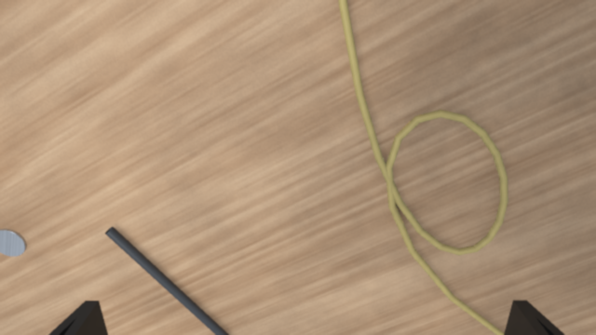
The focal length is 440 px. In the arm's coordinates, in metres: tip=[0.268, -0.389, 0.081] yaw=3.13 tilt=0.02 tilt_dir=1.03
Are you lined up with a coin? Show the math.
Coin: at (11, 243)
Spot straight below the gripper: (306, 139)
Offset right in the picture ≈ -0.166 m
Offset up in the picture ≈ -0.063 m
Picture right, in the arm's axes = (cos(yaw), sin(yaw)) = (cos(3.13), sin(3.13)) = (-1.000, 0.012)
Picture up, in the arm's axes = (-sin(yaw), cos(yaw)) = (-0.012, -1.000)
Move = offset right · picture right + offset up · picture up = -0.166 · (-1.000, 0.012) + (-0.063) · (-0.012, -1.000) = (0.167, 0.061) m
Goal = tip + move = (0.268, -0.389) + (0.167, 0.061) = (0.435, -0.328) m
Length of the move = √(0.167² + 0.061²) = 0.178 m
Lined up (within 0.02 m)? 0.178 ≥ 0.02, so no
